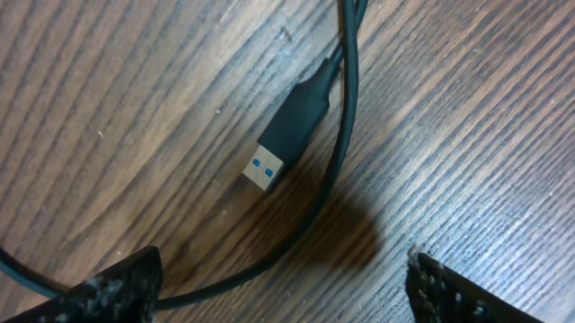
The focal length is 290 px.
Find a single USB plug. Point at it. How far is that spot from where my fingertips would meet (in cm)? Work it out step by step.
Where the fingertips would meet: pixel (285, 265), depth ~ 9.5 cm
Single USB plug: pixel (287, 135), depth ~ 10.7 cm
Forward = object depth - fingertip depth = 10.7 - 9.5 = 1.2 cm
Right of the fingertips ~ 0.1 cm
Down from the fingertips ~ -4.4 cm
Total distance = sqrt(forward**2 + right**2 + down**2) = sqrt(1.2**2 + 0.1**2 + (-4.4)**2) = 4.6 cm
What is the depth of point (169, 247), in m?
0.116
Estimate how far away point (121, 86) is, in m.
0.110
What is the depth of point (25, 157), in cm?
11.5
